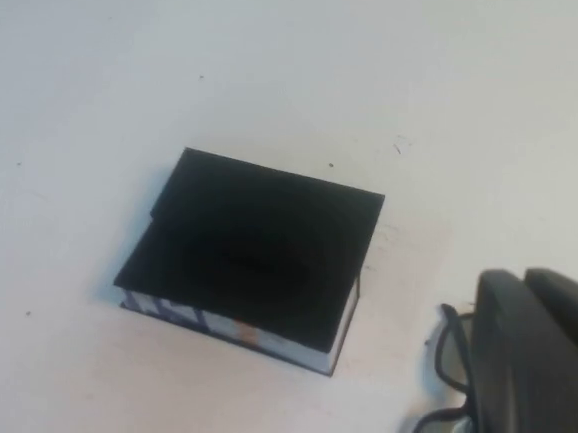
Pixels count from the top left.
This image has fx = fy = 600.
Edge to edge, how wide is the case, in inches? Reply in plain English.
Width-wise, the case comes in at 7 inches.
